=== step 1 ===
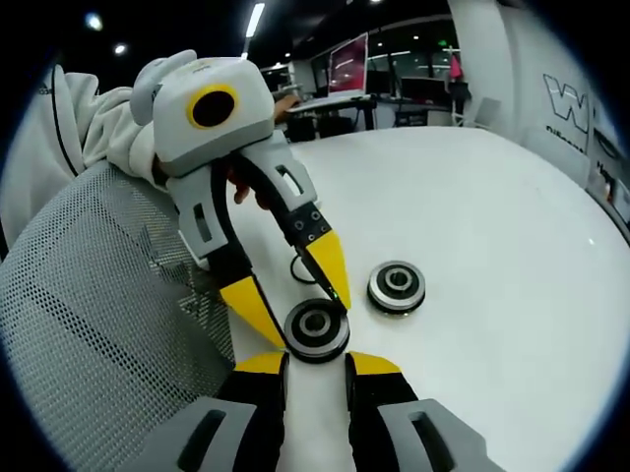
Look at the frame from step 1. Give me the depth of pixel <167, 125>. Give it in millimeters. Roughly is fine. 72 mm
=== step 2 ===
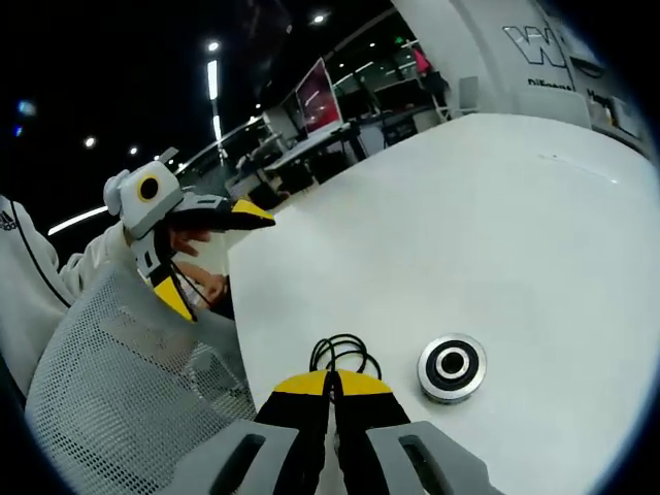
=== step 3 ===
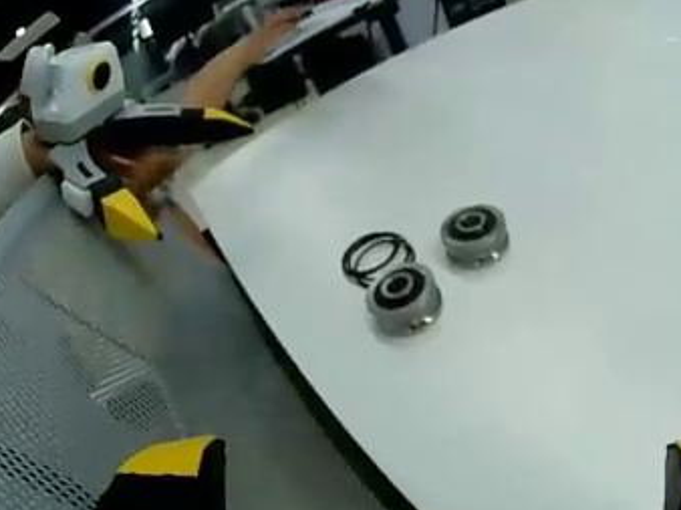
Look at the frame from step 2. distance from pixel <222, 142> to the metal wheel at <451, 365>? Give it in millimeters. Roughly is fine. 4957 mm
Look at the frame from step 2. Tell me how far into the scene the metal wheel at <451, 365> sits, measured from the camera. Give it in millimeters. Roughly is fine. 98 mm
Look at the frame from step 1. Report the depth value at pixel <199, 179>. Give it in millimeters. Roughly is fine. 109 mm
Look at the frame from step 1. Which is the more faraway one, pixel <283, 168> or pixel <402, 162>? Pixel <402, 162>
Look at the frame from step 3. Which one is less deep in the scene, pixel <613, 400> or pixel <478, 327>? Pixel <613, 400>
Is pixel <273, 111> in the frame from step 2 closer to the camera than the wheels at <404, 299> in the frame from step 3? No
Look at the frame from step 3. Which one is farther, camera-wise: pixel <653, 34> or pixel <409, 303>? Pixel <653, 34>
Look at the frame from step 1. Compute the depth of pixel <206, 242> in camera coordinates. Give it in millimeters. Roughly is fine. 106 mm
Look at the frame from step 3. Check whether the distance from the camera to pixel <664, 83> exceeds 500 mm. No
